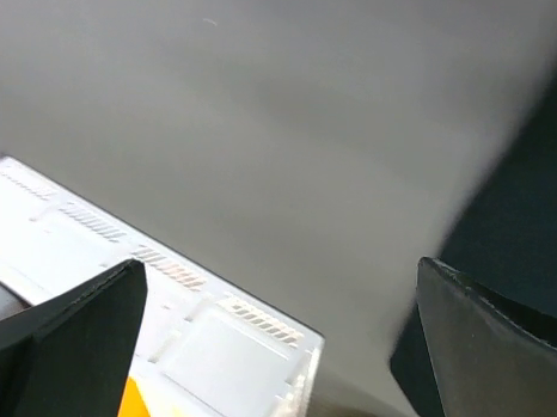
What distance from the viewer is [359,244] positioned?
0.24 meters

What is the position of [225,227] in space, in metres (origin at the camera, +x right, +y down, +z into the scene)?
(-0.034, 0.012, 0.298)

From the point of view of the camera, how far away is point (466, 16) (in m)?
0.14

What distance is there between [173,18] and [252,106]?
0.175 feet

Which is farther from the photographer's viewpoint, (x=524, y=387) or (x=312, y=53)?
(x=312, y=53)

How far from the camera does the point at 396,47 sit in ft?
0.54

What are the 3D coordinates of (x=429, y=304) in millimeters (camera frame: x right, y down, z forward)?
(44, 28, 135)

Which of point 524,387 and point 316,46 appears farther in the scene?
point 316,46

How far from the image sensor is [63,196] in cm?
39.2

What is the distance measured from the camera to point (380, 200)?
0.21 metres

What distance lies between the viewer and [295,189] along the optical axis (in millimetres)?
239

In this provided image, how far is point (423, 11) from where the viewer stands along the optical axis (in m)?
0.15

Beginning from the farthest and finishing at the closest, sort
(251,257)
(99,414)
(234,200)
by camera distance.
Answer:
(251,257) > (234,200) > (99,414)

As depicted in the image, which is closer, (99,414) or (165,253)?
(99,414)

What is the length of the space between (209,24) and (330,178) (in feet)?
0.29

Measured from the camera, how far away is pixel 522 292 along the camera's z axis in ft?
0.65

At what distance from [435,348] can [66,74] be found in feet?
0.87

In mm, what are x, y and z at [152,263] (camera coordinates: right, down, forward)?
(-95, 41, 349)

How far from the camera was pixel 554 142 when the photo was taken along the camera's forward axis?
0.15 m

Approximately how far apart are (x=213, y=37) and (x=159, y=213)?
160 millimetres

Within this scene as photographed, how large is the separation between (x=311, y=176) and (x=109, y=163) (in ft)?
0.56

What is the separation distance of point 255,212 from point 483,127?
0.456ft

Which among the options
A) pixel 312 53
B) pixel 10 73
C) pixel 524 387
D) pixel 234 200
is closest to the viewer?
pixel 524 387
